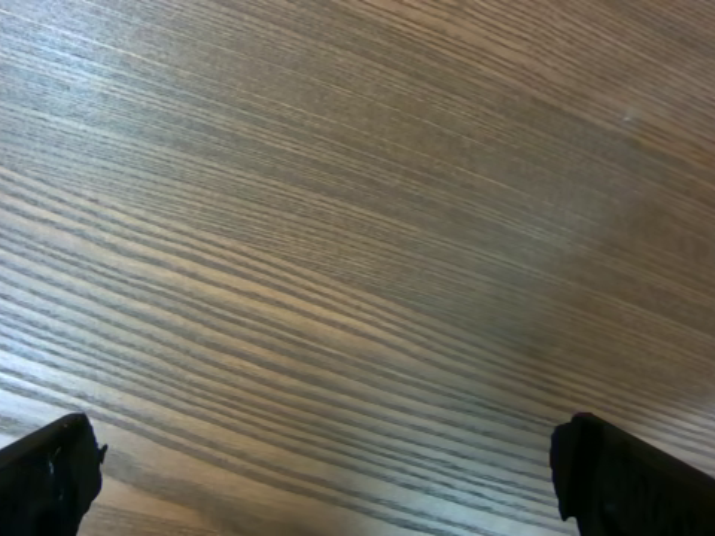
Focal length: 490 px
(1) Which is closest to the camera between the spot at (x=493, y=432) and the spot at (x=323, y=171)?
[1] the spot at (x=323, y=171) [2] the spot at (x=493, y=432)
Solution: [1]
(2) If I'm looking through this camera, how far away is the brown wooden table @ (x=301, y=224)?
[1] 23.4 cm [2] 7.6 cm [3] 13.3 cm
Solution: [1]
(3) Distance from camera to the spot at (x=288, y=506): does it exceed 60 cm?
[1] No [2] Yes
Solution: [1]
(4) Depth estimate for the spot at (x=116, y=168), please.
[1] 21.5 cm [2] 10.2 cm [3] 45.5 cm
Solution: [1]
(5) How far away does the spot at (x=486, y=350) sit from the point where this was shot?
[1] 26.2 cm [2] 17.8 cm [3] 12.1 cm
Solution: [1]
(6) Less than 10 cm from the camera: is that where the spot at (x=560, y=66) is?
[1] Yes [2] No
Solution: [2]
